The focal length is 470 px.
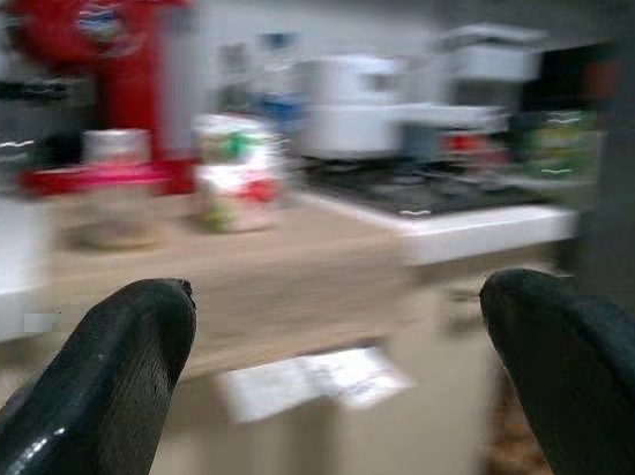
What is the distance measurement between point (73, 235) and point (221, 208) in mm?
134

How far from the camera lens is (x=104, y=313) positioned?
0.241ft

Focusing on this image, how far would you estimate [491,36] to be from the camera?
1005mm

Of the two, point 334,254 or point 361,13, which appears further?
point 361,13

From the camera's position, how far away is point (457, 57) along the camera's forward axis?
1.02 metres

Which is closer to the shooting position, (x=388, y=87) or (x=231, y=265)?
(x=231, y=265)

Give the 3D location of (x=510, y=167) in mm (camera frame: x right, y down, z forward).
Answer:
(377, -136, 921)

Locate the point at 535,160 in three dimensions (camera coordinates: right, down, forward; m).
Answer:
(0.431, -0.152, 0.936)

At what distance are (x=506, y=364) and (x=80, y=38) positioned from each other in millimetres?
619

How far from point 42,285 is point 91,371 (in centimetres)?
29.6

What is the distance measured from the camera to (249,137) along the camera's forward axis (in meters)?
0.45

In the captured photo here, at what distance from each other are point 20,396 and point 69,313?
0.29 metres

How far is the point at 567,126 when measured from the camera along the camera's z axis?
0.89 metres

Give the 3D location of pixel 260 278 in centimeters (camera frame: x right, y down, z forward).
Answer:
(-4.7, 3.4, 38.4)

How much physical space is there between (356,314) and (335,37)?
26.25 inches

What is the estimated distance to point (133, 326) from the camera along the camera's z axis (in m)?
0.07

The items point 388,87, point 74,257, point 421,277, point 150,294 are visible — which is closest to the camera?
point 150,294

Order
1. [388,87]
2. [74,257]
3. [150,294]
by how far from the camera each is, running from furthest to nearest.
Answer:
[388,87], [74,257], [150,294]

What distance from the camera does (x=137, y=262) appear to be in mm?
359

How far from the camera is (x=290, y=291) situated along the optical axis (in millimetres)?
400

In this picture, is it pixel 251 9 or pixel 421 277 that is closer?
pixel 421 277

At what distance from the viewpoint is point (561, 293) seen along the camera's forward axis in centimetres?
8.0
